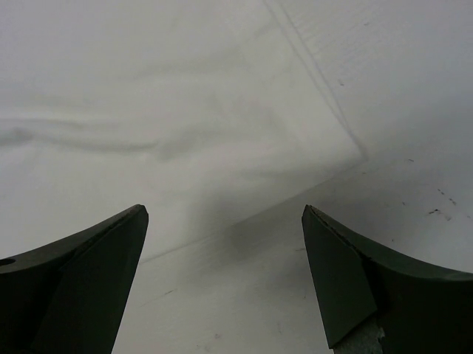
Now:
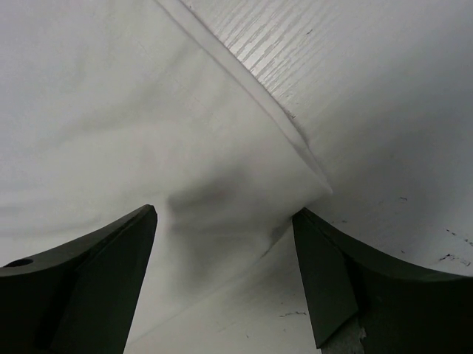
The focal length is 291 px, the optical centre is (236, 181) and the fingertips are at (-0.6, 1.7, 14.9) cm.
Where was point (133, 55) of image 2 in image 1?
[225, 21]
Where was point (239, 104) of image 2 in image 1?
[298, 77]
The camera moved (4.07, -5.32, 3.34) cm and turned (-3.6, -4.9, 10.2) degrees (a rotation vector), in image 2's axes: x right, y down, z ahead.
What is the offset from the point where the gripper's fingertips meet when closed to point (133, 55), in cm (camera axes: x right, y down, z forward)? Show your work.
Same point in image 1: (225, 21)
Lens distortion: small
Corrected for the turn = (225, 21) rotated by (3.6, 4.9, -10.2) degrees = (219, 0)
Shift in x = 219 - 133 = 86 px
Pixels from centre = 219 - 236 = -17 px
Depth = (focal length * move right - pixels from centre * move ahead) / shift = (291 * 4.07 - (-17) * 3.34) / 86 = (1184.37 - (-56.78)) / 86 = 1241.15 / 86 = 14.4 cm
Right of the camera = (x - centre x) * depth / focal length = (133 - 236) * 14.4 / 291 = -5.1 cm
Down from the camera = (y - centre y) * depth / focal length = (55 - 181) * 14.4 / 291 = -6.2 cm
Offset = (right, down, depth) - fingertips = (-5.1, -6.2, 14.4) - (-0.6, 1.7, 14.9) = (-4.5, -7.9, -0.5) cm
If I closed now, would that point be between the fingertips? no
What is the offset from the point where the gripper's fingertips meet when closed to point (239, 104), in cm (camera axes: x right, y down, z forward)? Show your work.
Same point in image 1: (298, 77)
Lens distortion: small
Corrected for the turn = (298, 77) rotated by (3.6, 4.9, -10.2) degrees = (304, 41)
Shift in x = 304 - 239 = 65 px
Pixels from centre = 304 - 236 = 68 px
Depth = (focal length * move right - pixels from centre * move ahead) / shift = (291 * 4.07 - 68 * 3.34) / 65 = (1184.37 - 227.12) / 65 = 957.25 / 65 = 14.7 cm
Right of the camera = (x - centre x) * depth / focal length = (239 - 236) * 14.7 / 291 = 0.2 cm
Down from the camera = (y - centre y) * depth / focal length = (104 - 181) * 14.7 / 291 = -3.9 cm
Offset = (right, down, depth) - fingertips = (0.2, -3.9, 14.7) - (-0.6, 1.7, 14.9) = (0.8, -5.6, -0.2) cm
If I closed now, would that point be between the fingertips? no
